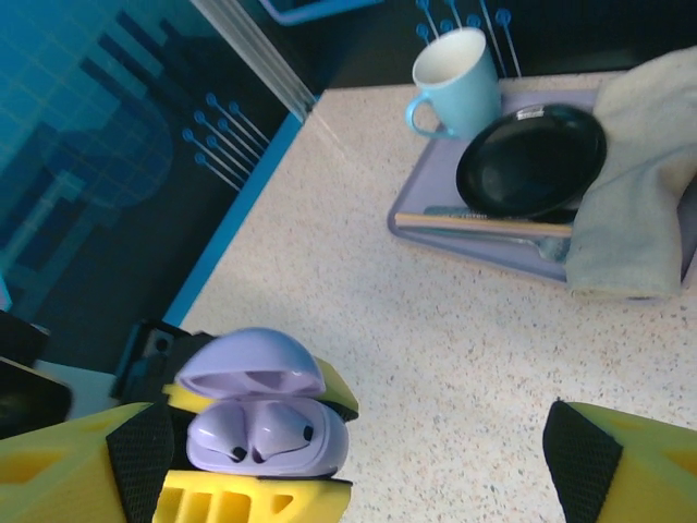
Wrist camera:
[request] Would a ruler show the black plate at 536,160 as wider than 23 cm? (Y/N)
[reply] N.
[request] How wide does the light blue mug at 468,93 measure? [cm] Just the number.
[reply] 9.0
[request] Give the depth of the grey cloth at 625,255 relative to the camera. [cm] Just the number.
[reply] 32.9
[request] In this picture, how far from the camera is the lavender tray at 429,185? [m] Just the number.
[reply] 0.526
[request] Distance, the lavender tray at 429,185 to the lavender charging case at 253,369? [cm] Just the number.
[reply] 44.7
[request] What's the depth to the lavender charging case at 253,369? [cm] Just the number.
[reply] 11.6
